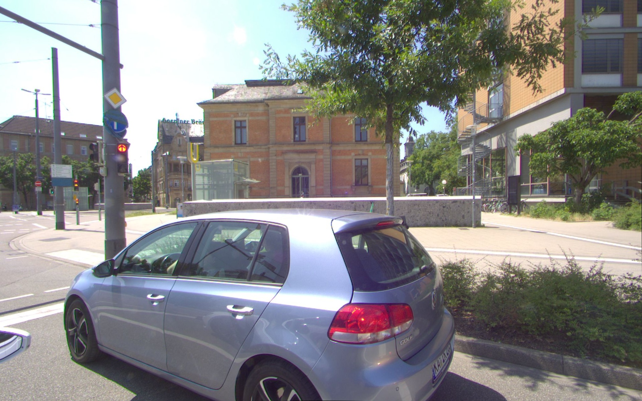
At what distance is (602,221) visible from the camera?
1645 cm

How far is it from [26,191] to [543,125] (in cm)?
8463

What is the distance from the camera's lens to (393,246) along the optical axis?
273cm

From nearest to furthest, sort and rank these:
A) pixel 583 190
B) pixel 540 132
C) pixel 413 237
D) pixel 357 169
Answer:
pixel 413 237
pixel 583 190
pixel 540 132
pixel 357 169

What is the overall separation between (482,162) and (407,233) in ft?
121

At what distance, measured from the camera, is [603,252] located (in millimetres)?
8154

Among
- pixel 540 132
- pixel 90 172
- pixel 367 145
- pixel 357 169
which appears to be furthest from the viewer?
pixel 90 172

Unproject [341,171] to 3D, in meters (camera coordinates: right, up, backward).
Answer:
(2.02, 3.38, -33.22)

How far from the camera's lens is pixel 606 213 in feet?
54.6

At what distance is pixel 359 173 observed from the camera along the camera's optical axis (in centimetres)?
3829

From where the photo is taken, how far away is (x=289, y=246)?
10.4 ft

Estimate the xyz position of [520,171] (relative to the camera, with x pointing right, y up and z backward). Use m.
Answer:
(15.75, 2.66, -25.95)

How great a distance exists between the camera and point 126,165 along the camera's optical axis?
9.07m

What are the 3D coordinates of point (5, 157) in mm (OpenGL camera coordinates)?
(-58473, 8718, -60694)

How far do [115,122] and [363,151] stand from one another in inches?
1029

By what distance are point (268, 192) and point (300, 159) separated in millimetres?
4751

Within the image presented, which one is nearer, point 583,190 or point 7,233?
point 7,233

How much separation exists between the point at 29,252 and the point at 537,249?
15.8 metres

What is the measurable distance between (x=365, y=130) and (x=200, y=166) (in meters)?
22.4

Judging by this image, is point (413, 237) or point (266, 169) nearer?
point (413, 237)

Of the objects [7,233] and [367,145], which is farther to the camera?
[367,145]

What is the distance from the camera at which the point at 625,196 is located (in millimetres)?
18011

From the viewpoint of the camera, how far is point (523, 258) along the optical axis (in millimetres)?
7544
